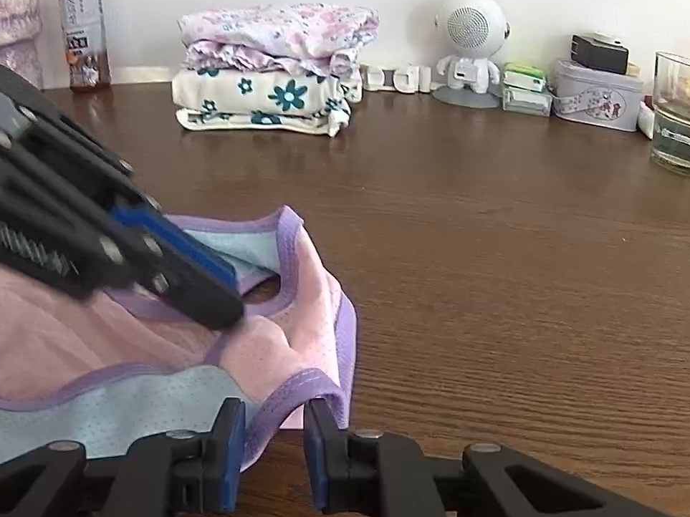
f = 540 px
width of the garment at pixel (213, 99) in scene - 0.05 metres
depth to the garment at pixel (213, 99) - 0.49 metres
